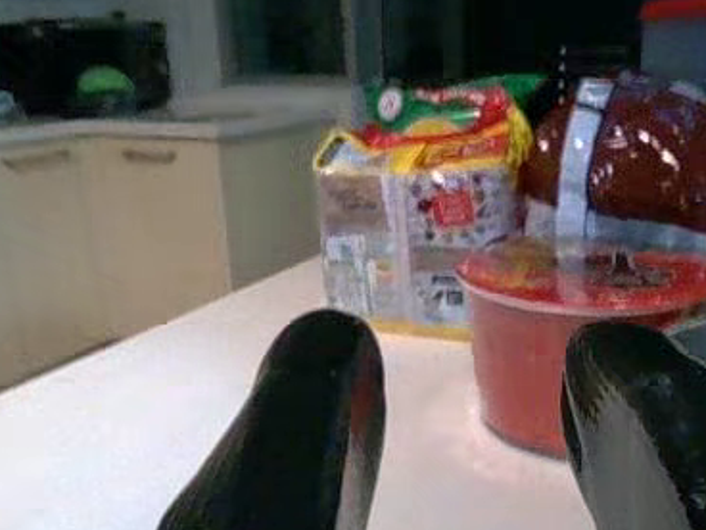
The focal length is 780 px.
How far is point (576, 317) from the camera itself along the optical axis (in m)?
0.335

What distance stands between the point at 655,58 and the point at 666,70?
14mm

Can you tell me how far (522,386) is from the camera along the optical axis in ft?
1.194

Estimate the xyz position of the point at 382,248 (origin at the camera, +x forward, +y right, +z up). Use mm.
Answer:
(522, 20, 11)

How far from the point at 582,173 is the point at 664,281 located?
0.318 feet

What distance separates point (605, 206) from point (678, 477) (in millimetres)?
392

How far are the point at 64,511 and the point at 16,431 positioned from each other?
97mm

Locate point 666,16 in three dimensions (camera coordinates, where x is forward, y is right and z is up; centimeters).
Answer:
(48.5, 20.0, 15.8)

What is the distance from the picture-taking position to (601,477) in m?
0.087

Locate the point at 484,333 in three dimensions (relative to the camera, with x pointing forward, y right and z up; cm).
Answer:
(37.7, 6.4, -3.3)

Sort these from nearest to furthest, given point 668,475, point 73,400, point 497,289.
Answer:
point 668,475 < point 497,289 < point 73,400

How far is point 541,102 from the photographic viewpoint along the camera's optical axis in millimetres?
569

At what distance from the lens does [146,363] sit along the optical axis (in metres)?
0.513

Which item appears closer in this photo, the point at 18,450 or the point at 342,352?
the point at 342,352

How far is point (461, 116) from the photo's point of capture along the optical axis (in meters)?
0.557

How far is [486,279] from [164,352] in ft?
0.815

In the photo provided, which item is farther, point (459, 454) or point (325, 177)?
point (325, 177)

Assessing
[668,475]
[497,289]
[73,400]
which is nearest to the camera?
[668,475]

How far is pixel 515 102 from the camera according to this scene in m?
0.552

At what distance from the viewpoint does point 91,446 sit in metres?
0.410

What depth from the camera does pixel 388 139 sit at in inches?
21.78

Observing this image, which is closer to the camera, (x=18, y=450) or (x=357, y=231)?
(x=18, y=450)

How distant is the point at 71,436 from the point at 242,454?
1.266 ft
